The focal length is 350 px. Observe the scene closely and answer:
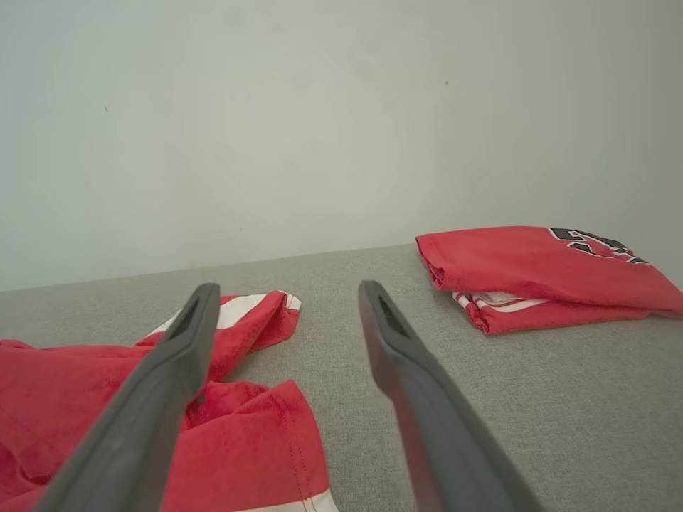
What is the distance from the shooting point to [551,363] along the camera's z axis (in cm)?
27.0

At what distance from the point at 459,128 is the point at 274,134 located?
1.033 ft

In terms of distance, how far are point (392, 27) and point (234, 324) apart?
53.1 cm

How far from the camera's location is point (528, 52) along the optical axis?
600 millimetres

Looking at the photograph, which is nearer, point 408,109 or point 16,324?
point 16,324

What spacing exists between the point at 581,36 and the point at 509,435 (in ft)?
2.136

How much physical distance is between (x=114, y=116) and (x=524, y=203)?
74.8cm

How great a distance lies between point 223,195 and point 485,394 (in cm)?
54.6

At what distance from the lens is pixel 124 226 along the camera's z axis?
2.105 ft

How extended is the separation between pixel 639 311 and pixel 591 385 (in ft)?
0.375

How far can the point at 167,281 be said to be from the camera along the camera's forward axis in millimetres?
437

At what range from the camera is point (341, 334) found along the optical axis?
1.010 feet

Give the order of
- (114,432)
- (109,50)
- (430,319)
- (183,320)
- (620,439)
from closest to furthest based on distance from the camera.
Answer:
(114,432), (183,320), (620,439), (430,319), (109,50)

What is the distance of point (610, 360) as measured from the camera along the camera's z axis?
0.271 m

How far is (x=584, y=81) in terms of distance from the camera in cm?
62.1

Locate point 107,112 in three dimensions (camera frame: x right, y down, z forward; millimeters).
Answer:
(-402, -249, 573)

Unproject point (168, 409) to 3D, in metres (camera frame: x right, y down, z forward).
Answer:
(-0.036, 0.032, 0.066)

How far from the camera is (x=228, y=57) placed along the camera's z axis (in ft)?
1.850

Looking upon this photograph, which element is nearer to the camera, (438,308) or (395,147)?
(438,308)

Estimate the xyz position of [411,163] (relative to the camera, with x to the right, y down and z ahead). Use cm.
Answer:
(12.1, -16.3, 64.7)

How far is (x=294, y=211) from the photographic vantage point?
0.658 metres

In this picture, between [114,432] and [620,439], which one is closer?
[114,432]

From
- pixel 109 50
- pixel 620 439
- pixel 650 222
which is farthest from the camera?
pixel 650 222
